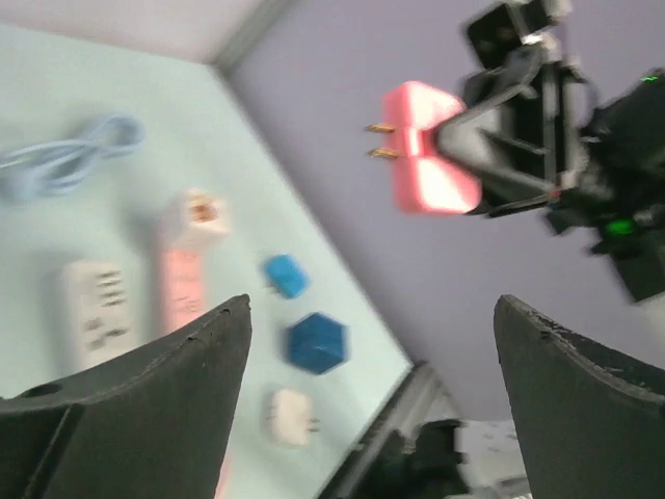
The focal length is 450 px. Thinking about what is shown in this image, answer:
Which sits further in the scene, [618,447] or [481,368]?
[481,368]

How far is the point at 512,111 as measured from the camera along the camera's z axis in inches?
10.27

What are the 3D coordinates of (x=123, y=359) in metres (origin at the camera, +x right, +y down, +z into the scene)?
(-0.044, 0.023, 0.098)

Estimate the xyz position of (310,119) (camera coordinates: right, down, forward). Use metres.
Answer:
(-0.041, -0.254, 0.880)

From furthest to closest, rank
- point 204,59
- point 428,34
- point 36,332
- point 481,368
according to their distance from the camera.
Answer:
1. point 204,59
2. point 481,368
3. point 428,34
4. point 36,332

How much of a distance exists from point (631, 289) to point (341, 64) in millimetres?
653

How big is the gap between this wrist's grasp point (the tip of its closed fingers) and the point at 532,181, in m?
0.152

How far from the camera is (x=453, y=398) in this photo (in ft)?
2.881

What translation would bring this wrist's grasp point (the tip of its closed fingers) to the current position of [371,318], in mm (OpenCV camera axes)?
(62, 111, 689)

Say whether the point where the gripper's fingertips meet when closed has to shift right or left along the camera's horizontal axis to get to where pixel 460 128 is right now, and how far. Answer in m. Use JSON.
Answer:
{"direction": "right", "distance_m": 0.054}

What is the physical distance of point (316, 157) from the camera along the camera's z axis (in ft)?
2.933

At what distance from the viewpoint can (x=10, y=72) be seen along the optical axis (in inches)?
22.22

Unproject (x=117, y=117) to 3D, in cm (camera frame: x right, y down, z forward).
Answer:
(-27.3, -16.8, 60.0)

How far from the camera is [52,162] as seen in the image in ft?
1.665

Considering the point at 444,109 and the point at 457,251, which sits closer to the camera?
the point at 444,109

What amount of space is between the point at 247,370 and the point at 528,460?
49.5 centimetres

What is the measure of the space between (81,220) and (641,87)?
552 millimetres

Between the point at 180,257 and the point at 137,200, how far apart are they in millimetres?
107

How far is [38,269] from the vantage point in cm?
46.1

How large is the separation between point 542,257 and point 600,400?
0.735 metres

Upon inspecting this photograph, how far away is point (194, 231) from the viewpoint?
0.528 m

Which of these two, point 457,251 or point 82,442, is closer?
point 82,442

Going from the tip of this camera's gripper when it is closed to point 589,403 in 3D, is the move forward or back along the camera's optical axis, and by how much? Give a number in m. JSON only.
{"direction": "back", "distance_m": 0.071}

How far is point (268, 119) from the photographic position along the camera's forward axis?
92.3 centimetres

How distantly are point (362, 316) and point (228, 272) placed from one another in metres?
0.282

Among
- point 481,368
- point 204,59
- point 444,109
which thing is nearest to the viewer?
point 444,109

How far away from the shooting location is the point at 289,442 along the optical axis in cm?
53.9
